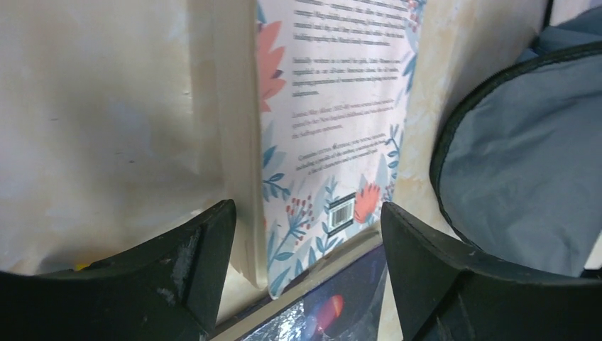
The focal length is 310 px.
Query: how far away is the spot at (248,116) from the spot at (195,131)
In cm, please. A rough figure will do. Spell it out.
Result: Three centimetres.
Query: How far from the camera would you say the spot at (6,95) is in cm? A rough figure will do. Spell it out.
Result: Nine centimetres.
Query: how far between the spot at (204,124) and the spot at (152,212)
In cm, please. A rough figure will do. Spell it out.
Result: Four centimetres.
